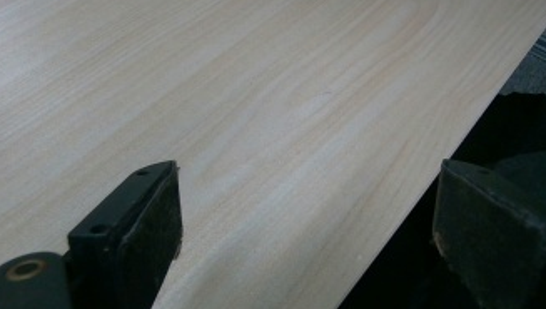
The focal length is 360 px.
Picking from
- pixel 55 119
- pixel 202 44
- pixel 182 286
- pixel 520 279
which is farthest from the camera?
pixel 202 44

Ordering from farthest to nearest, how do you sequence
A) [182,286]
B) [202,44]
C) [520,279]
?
[202,44] → [182,286] → [520,279]

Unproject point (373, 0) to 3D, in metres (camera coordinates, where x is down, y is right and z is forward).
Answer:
(-0.084, 0.055, 0.196)

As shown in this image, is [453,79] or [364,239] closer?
[364,239]

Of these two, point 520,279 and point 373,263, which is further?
point 373,263

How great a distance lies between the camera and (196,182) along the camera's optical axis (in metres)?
0.14

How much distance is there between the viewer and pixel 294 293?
4.78 inches

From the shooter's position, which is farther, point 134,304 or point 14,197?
point 14,197

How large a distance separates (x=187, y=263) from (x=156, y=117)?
63mm

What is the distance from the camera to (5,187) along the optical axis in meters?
0.14

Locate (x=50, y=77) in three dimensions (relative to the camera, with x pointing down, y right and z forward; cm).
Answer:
(-3.4, -9.9, 16.3)

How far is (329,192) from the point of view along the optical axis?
14.0 centimetres

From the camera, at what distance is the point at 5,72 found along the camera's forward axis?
16.3 cm

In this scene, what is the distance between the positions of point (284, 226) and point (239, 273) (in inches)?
0.90

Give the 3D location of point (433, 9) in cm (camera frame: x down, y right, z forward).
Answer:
(-7.9, 8.7, 19.4)

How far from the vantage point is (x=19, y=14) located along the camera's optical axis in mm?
182

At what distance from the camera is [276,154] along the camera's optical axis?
0.483ft

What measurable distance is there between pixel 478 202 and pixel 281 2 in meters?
0.15

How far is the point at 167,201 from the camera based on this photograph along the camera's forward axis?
9.0 cm

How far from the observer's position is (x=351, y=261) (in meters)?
0.13

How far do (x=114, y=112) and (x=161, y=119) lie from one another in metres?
0.02

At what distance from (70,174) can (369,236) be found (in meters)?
0.12

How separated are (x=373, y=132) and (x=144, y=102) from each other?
0.326 feet
